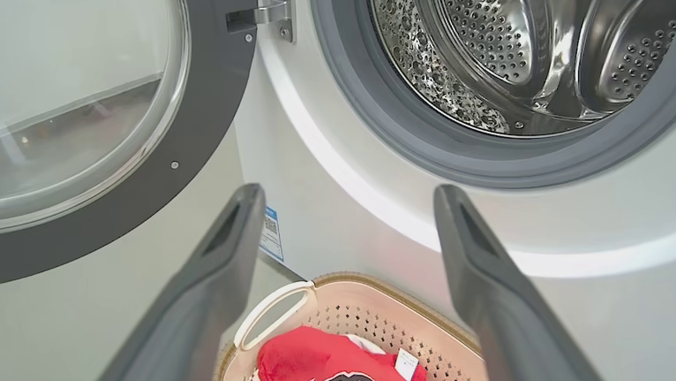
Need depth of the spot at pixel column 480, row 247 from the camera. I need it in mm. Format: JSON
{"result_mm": 82}
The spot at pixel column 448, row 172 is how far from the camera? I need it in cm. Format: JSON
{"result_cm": 38.1}
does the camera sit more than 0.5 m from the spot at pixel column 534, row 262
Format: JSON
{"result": false}
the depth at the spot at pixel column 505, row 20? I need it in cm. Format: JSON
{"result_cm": 61.1}
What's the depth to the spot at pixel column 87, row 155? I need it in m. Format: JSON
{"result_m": 0.331}
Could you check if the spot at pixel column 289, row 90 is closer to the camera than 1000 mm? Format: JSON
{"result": true}
